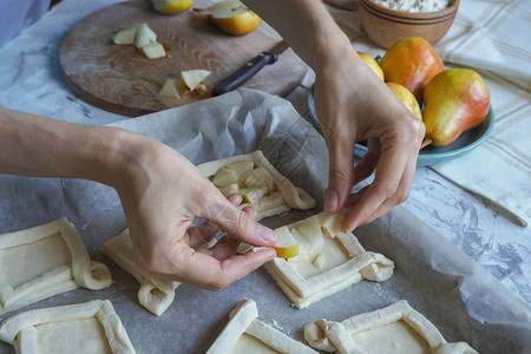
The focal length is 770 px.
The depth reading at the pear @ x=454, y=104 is 851 millimeters.
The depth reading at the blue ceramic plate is 870 millimeters.
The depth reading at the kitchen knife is 991 millimeters.
